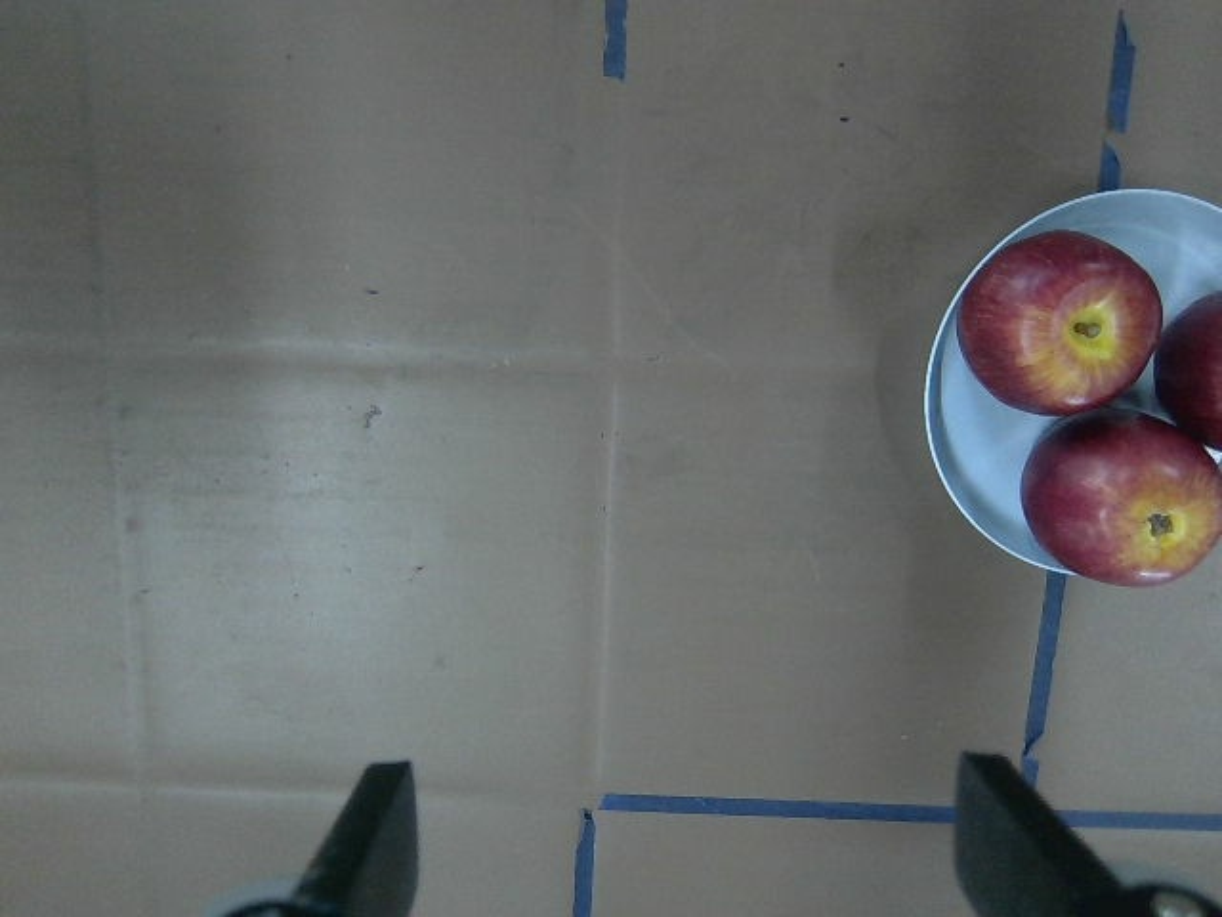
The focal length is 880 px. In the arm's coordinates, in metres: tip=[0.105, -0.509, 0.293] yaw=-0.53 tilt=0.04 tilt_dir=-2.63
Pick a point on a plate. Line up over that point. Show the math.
Plate: pixel (1169, 230)
Where the gripper would land: (652, 499)
Gap right in the image: about 0.244 m
Gap up in the image: about 0.127 m
Image right, in the arm's axes = (cos(yaw), sin(yaw)) = (cos(-0.53), sin(-0.53)) = (0.863, -0.506)
Image up, in the arm's axes = (-sin(yaw), cos(yaw)) = (0.506, 0.863)
Move = gap right * image right + gap up * image up = 0.244 * (0.863, -0.506) + 0.127 * (0.506, 0.863) = (0.275, -0.014) m
New position = tip + move = (0.105, -0.509) + (0.275, -0.014) = (0.380, -0.523) m
Distance to move = sqrt(0.275^2 + (-0.014)^2) = 0.275 m
Lined up before the move (within 0.02 m)? 0.275 >= 0.02, so no
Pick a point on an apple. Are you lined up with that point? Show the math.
Apple: pixel (1058, 325)
Where the gripper would land: (652, 499)
Gap right in the image: about 0.166 m
Gap up in the image: about 0.082 m
Image right, in the arm's axes = (cos(yaw), sin(yaw)) = (cos(-0.53), sin(-0.53)) = (0.863, -0.506)
Image up, in the arm's axes = (-sin(yaw), cos(yaw)) = (0.506, 0.863)
Move = gap right * image right + gap up * image up = 0.166 * (0.863, -0.506) + 0.082 * (0.506, 0.863) = (0.185, -0.013) m
New position = tip + move = (0.105, -0.509) + (0.185, -0.013) = (0.290, -0.522) m
Distance to move = sqrt(0.185^2 + (-0.013)^2) = 0.185 m
Lined up (within 0.02 m)? 0.185 >= 0.02, so no
